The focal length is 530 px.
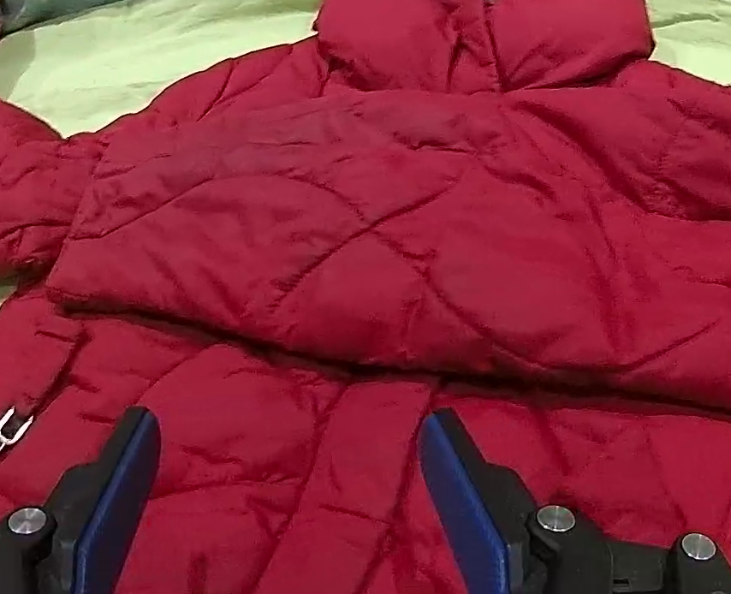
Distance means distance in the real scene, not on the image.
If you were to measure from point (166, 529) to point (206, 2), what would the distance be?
0.479m

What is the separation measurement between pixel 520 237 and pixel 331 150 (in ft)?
0.328

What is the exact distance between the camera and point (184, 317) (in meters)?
0.233

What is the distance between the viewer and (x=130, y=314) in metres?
0.242

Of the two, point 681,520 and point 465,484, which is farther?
point 681,520

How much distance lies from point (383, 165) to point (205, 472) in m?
0.154

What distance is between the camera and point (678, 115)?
0.215 meters

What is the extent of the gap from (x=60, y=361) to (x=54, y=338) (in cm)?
1.7

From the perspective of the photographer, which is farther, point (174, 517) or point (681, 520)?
point (174, 517)

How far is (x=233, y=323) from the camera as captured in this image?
0.222 metres

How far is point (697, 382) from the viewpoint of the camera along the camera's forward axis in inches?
6.51

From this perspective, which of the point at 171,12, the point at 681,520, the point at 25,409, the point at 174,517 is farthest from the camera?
the point at 171,12

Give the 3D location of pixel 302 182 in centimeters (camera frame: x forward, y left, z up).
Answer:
(23.7, 2.8, 5.2)

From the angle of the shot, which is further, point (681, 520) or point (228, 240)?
point (228, 240)

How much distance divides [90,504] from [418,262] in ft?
0.509

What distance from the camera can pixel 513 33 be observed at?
0.314 meters

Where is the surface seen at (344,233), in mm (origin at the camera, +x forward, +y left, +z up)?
(219, 9, 26)

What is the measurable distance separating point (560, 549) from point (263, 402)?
158 mm

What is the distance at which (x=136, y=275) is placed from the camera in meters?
0.236

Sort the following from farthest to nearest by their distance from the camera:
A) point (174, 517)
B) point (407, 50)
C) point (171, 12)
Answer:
1. point (171, 12)
2. point (407, 50)
3. point (174, 517)

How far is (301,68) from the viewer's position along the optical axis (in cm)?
35.7

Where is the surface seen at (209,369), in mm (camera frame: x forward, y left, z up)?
(223, 68, -32)

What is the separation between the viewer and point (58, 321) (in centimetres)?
24.4
